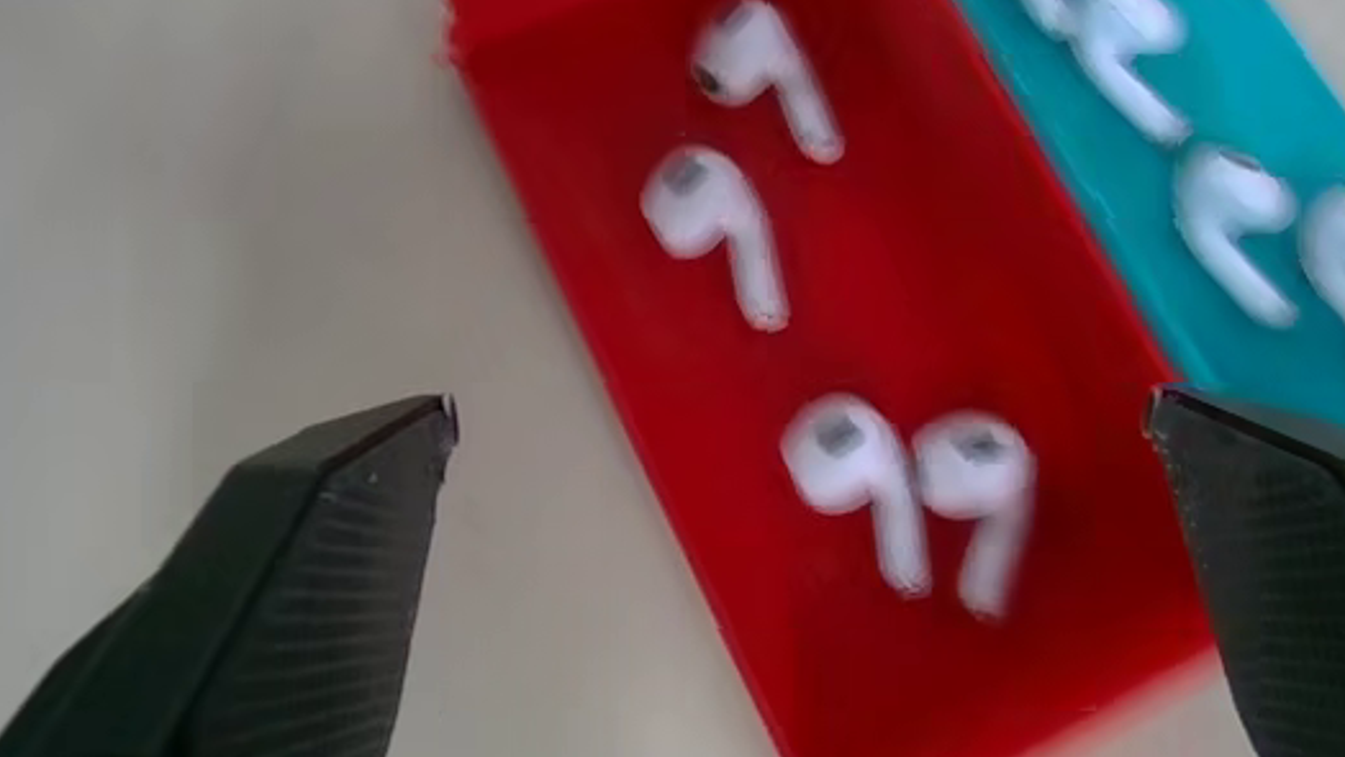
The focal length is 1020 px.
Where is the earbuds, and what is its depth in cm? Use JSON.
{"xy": [843, 458], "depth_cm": 17.4}
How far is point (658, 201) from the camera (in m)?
0.18
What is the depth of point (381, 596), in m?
0.08
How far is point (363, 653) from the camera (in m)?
0.08
